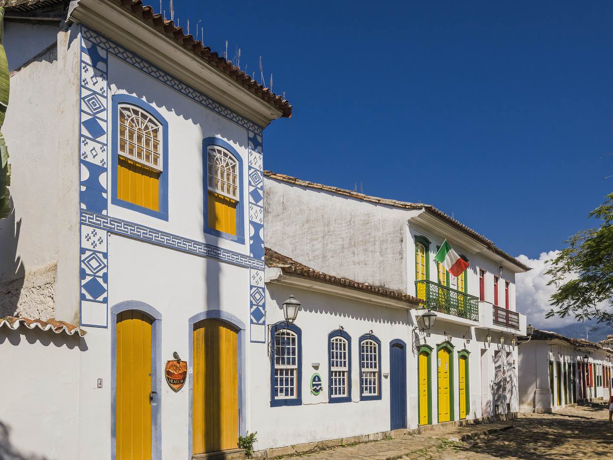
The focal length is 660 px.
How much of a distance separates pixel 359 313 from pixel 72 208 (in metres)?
8.15

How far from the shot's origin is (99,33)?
8.61 m

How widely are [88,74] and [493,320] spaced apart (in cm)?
1841

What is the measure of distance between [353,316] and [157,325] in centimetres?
634

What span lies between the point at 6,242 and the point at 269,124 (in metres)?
5.31

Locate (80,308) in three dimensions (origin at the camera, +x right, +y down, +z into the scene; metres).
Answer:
(-2.72, 0.94, 7.74)

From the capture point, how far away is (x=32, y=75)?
9006 millimetres

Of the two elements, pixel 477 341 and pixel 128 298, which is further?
pixel 477 341

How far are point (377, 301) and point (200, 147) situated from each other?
6.60 meters

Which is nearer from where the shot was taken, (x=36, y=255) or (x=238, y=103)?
(x=36, y=255)

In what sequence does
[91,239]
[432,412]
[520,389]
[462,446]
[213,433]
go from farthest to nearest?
[520,389], [432,412], [462,446], [213,433], [91,239]

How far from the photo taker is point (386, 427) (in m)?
15.5

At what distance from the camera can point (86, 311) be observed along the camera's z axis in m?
7.83

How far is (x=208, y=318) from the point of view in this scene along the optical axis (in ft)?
33.5

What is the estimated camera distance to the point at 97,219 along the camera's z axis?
817 centimetres

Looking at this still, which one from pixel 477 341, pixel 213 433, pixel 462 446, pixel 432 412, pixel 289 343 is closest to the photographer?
pixel 213 433

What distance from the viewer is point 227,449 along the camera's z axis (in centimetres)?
1032

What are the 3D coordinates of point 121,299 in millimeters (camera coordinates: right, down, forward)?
(-2407, 898, 8432)

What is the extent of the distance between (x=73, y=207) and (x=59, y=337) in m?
1.61

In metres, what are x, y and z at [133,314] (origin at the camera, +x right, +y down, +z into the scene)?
(-2.32, 1.13, 8.68)

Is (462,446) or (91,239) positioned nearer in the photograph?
(91,239)

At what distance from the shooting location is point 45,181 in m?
8.56

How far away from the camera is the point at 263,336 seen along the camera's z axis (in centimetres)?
1149
